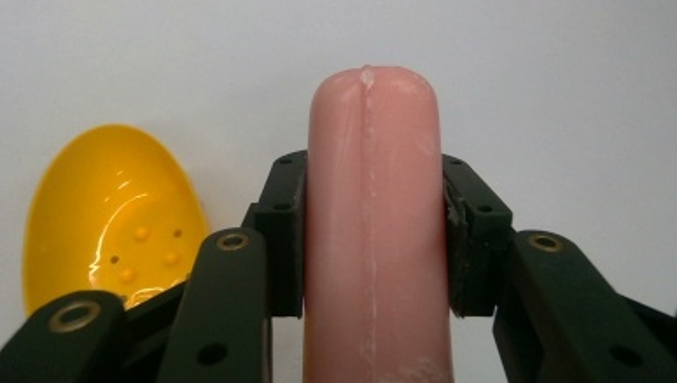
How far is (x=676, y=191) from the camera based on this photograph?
251 mm

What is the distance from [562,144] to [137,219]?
0.882ft

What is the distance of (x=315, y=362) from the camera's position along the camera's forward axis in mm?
78

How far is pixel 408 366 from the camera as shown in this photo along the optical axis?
0.235ft

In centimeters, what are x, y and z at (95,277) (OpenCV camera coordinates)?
(-11.4, 4.0, 17.9)

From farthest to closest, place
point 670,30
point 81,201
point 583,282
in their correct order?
point 670,30 → point 81,201 → point 583,282

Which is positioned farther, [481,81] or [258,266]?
[481,81]

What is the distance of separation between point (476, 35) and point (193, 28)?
0.704ft

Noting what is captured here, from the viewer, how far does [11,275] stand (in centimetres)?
20.1

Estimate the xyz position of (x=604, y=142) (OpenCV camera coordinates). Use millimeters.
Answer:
(187, -34, 262)

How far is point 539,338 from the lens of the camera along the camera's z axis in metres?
0.07

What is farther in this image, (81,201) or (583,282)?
(81,201)

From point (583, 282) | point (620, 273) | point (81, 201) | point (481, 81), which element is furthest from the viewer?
point (481, 81)

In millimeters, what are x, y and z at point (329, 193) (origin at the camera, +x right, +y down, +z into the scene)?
(-2, 0, 83)

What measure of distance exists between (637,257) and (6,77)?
41.8cm

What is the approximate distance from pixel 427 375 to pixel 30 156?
262mm

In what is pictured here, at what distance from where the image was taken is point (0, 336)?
0.19 metres

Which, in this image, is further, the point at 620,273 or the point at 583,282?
the point at 620,273

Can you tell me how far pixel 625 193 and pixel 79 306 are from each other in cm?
29.8

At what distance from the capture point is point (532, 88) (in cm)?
27.7

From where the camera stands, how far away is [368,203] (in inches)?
3.17

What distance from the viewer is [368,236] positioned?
0.259ft

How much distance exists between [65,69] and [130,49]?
0.139 ft
